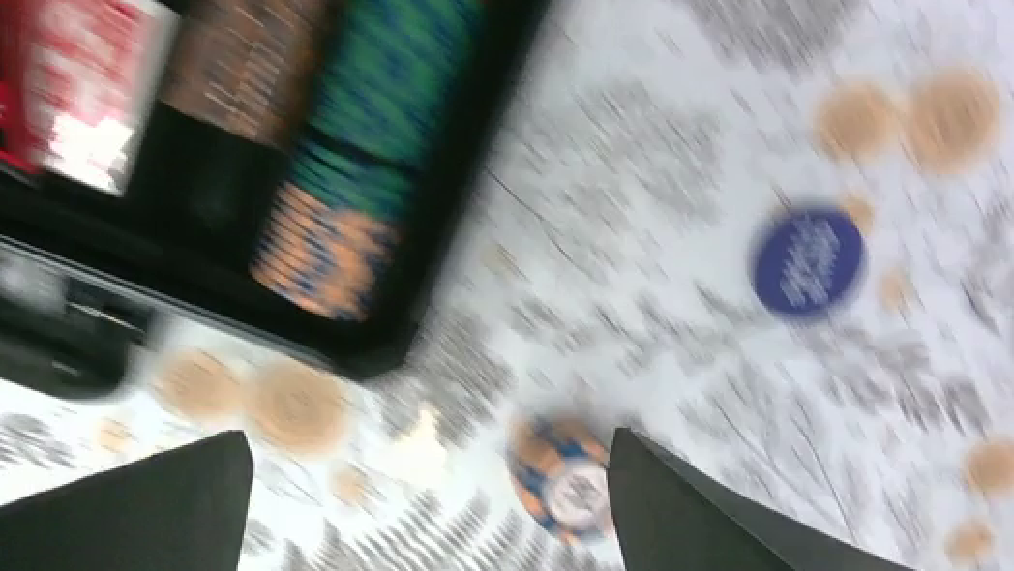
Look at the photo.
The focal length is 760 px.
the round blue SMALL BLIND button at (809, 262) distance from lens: 30.9 centimeters.
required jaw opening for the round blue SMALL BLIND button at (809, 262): 4.6 centimeters.
